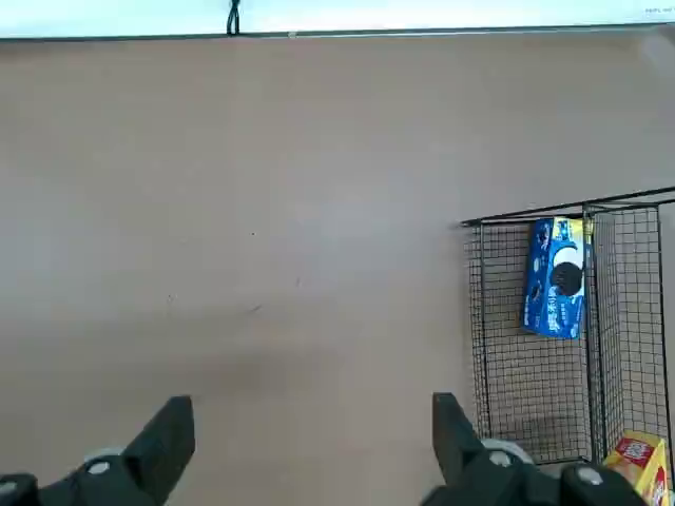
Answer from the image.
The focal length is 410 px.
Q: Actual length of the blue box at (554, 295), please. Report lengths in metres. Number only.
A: 0.173
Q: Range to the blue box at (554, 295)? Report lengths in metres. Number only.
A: 0.589
